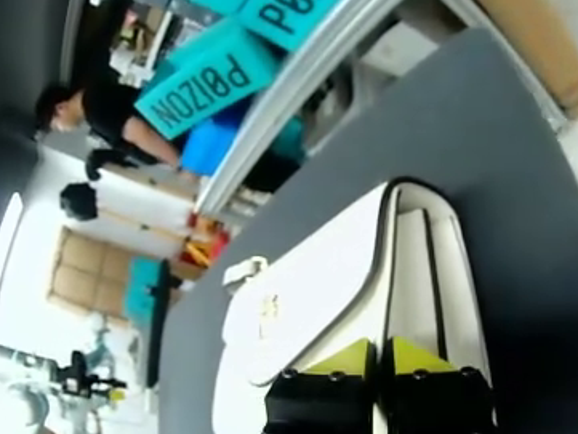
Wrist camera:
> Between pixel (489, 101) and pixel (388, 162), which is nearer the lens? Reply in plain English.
Between pixel (489, 101) and pixel (388, 162), the nearer to the camera turns out to be pixel (489, 101).
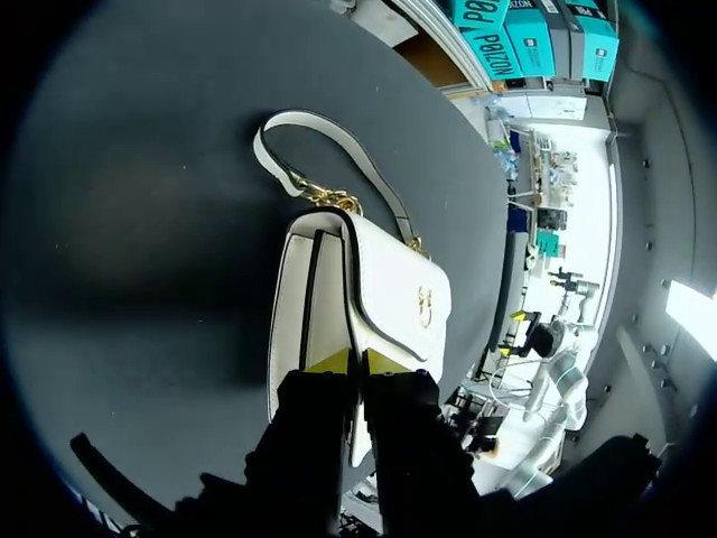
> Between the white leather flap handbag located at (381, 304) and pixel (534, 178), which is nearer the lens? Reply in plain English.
Between the white leather flap handbag located at (381, 304) and pixel (534, 178), the nearer to the camera turns out to be the white leather flap handbag located at (381, 304).
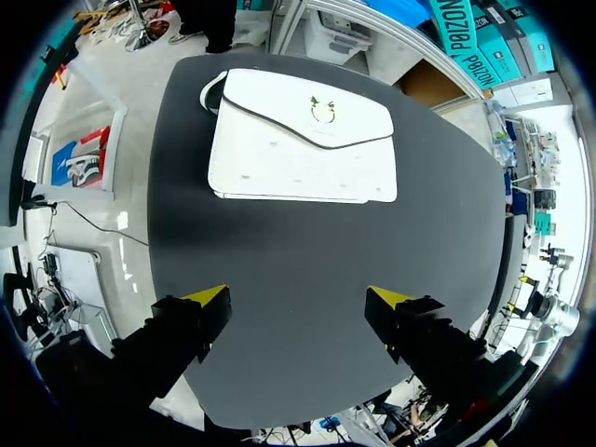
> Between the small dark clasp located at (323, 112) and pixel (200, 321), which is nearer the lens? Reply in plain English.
Between the small dark clasp located at (323, 112) and pixel (200, 321), the nearer to the camera turns out to be pixel (200, 321).
